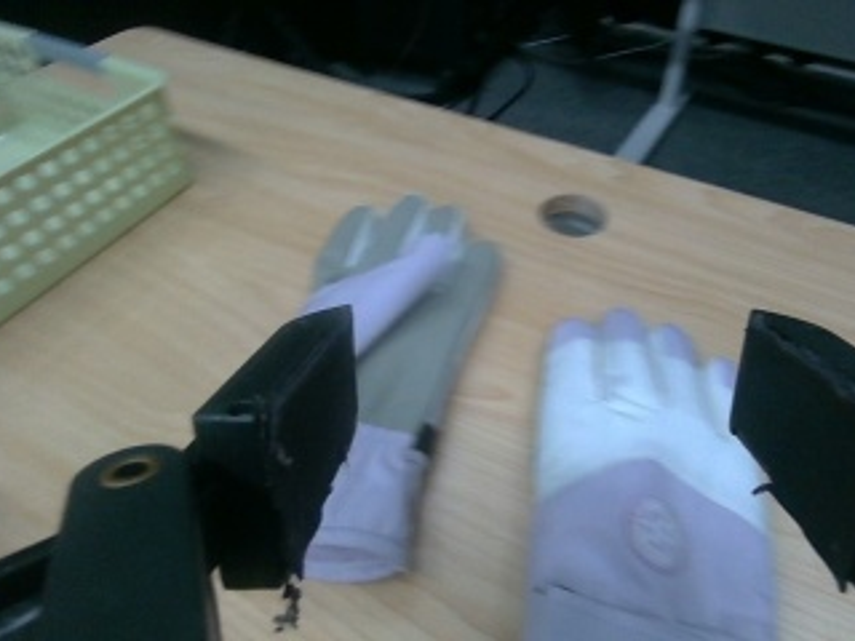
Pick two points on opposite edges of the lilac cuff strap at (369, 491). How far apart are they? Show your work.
Physical size ≈ 6.7 cm
Opposite edges: (352, 580), (383, 428)
Size in pixels = √((383 - 352)² + (580 - 428)²) = 155 px
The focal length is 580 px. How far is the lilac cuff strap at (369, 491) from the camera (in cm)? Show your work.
Distance from the camera = focal length × physical size / size in pixels = 580 × 6.7 / 155 = 25.1 cm
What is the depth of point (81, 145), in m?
0.35
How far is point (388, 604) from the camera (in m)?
0.25
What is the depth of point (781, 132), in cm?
162.5
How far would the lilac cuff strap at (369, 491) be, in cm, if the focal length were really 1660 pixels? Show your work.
Distance from the camera = focal length × physical size / size in pixels = 1660 × 6.7 / 155 = 71.8 cm
